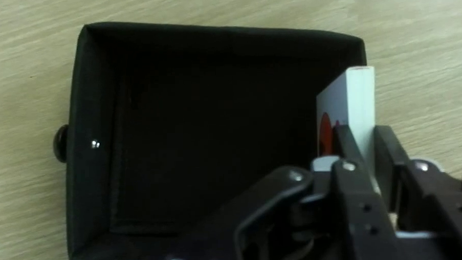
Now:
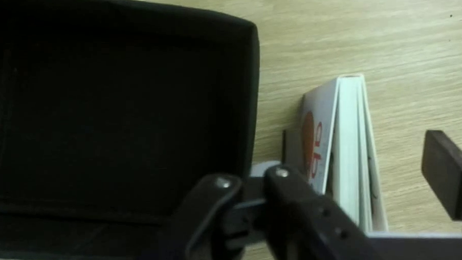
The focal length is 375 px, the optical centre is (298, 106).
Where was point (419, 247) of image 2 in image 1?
on the gripper
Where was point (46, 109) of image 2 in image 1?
[164, 138]
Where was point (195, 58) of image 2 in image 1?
[292, 74]
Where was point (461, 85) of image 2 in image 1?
out of view
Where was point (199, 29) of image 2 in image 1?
[306, 47]
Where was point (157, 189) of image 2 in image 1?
hidden
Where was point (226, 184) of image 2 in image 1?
on the gripper
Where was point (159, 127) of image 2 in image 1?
[267, 143]
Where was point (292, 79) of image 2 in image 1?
[384, 84]
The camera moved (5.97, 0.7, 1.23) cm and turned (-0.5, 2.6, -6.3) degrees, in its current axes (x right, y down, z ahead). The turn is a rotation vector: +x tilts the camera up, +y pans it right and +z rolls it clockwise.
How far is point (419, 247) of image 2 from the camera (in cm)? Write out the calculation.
Same point in image 1: it moves with the camera, so can't triangulate
Estimated depth: about 9.2 cm
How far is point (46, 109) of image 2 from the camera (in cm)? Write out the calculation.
Same point in image 1: (164, 138)
Lens distortion: small
With the camera's turn undone = (164, 138) rotated by (0.5, -2.6, 6.3) degrees = (142, 119)
Parallax in x = 142 - 46 = 96 px
Pixels from centre = 142 - 298 = -156 px
Depth = (focal length * move right - pixels from centre * move ahead) / parallax = (375 * 5.97 - (-156) * 1.23) / 96 = (2238.75 - (-191.88)) / 96 = 2430.63 / 96 = 25.3 cm
